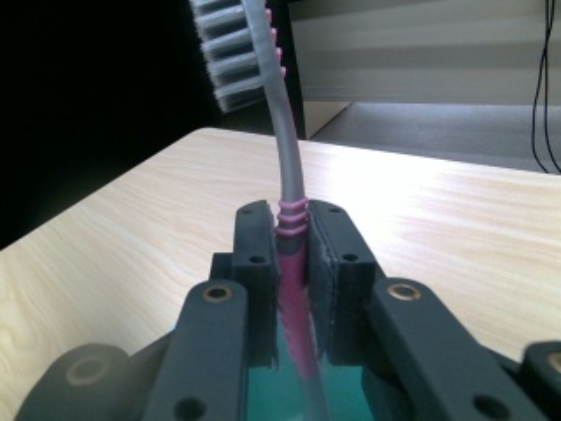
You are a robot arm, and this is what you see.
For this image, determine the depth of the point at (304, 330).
approx. 9.7 cm

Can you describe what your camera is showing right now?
My gripper is holding a grey and pink toothbrush upright between its dark jaws, with the bristles at the top. Behind it is a light wood-grain tabletop, with something teal partly hidden below the jaws. Further back there is a very dark area on the left, a pale grey surface and some thin black cables on the right.

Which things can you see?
I can see a toothbrush, my gripper's jaws, a light wooden tabletop, something teal beneath the gripper, and thin black cables.

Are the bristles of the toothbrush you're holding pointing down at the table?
No, the bristle end is at the top.

